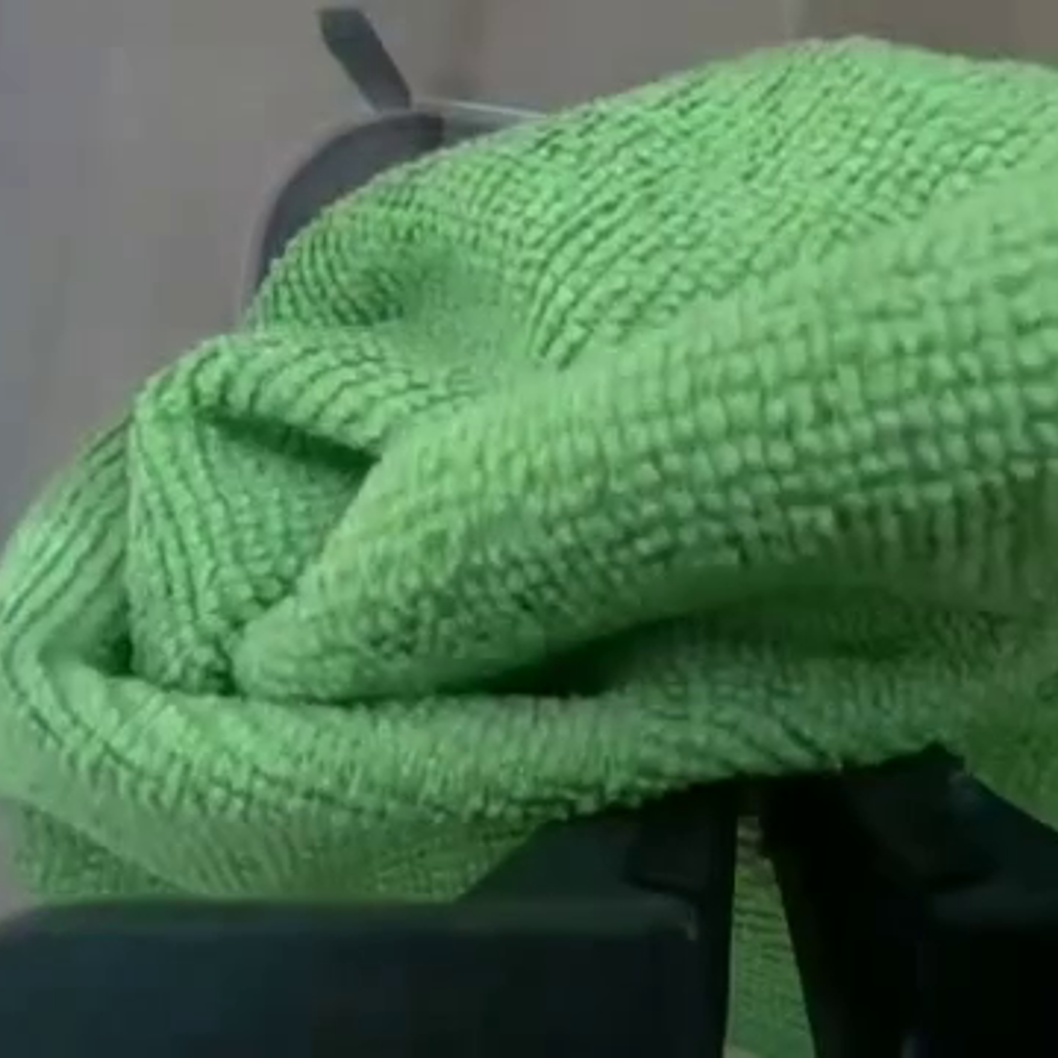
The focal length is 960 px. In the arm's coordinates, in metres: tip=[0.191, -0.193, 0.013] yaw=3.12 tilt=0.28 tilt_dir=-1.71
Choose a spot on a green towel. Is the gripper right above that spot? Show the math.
Green towel: pixel (818, 504)
Going straight down, the gripper lands at: (711, 656)
Gap right in the image ≈ 0.000 m
Gap up in the image ≈ 0.024 m
Image right, in the arm's axes = (cos(yaw), sin(yaw)) = (cos(3.12), sin(3.12)) = (-1.000, 0.022)
Image up, in the arm's axes = (-sin(yaw), cos(yaw)) = (-0.022, -1.000)
Move = gap right · image right + gap up · image up = 0.000 · (-1.000, 0.022) + 0.024 · (-0.022, -1.000) = (-0.001, -0.024) m
Goal = tip + move = (0.191, -0.193) + (-0.001, -0.024) = (0.190, -0.217) m
Distance to move = √((-0.001)² + (-0.024)²) = 0.024 m
Lined up (within 0.02 m)? 0.024 ≥ 0.02, so no
